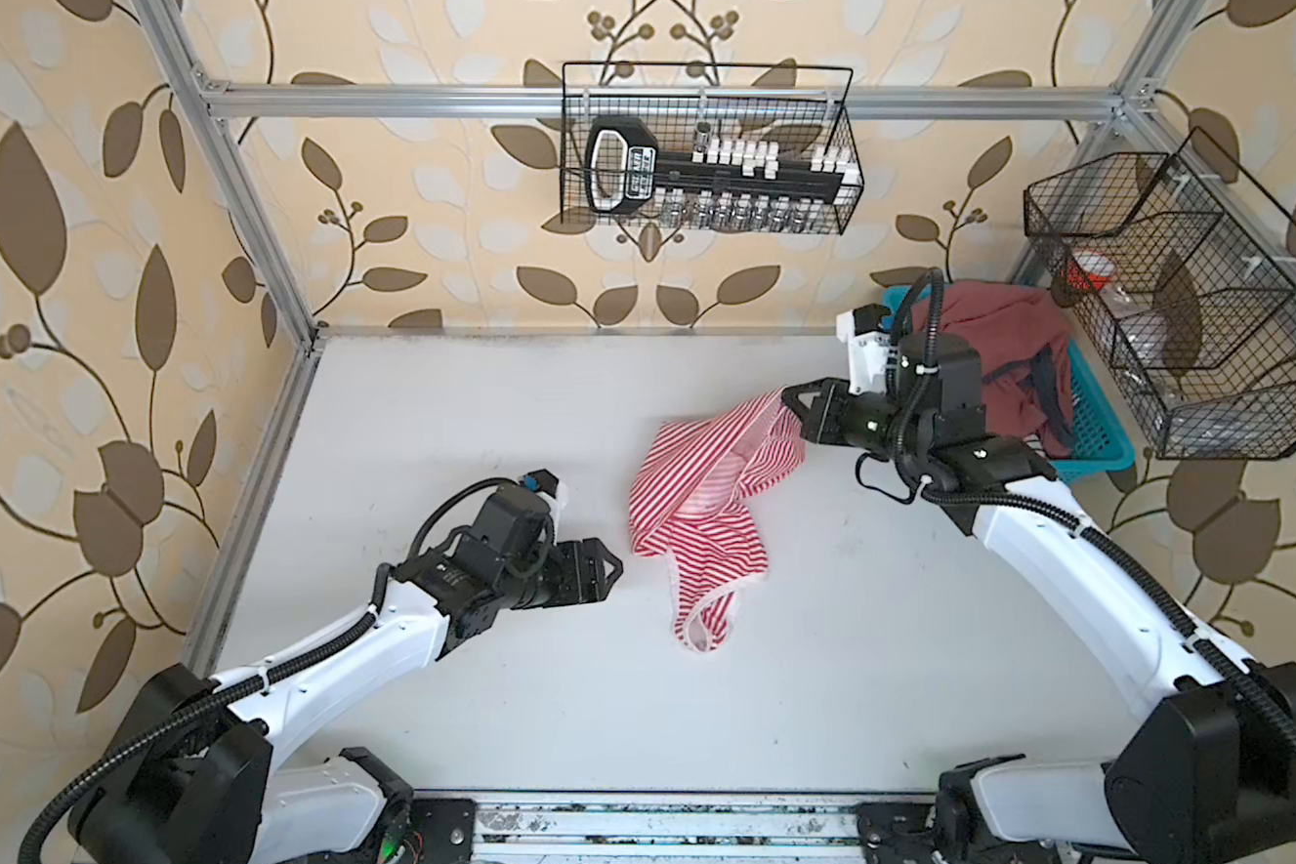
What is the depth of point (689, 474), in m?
0.905
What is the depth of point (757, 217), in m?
0.898
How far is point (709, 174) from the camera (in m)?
0.846
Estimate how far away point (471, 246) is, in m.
1.132
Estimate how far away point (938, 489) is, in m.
0.588
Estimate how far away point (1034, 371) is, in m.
1.080
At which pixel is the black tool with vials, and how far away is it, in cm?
(713, 178), 85.1 cm
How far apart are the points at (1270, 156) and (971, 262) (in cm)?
42.2
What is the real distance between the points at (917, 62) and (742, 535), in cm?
64.5
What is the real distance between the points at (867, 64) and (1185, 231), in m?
0.411
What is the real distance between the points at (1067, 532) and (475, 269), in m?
0.902
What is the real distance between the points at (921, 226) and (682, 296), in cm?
38.2
